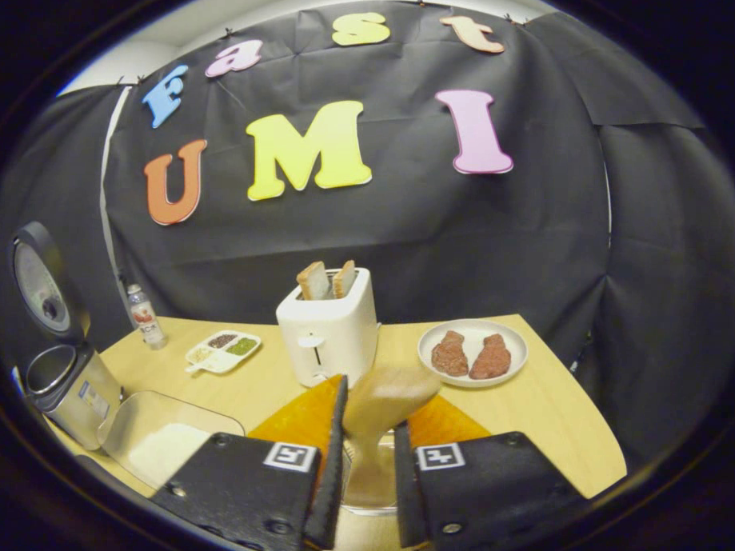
**Question:** How far is the wooden spoon at pixel 384,402 from where the picture was taken, in mm? Number only.
**Answer:** 81

**Question:** Give an estimate of the distance between the wooden spoon at pixel 384,402 and the wooden table at pixel 555,415. Use mm. Number only.
**Answer:** 349

**Question:** What is the distance between the white toaster at pixel 328,331 and the small divided dish at pixel 222,351, measured point to point, in mm? Number only.
**Answer:** 331

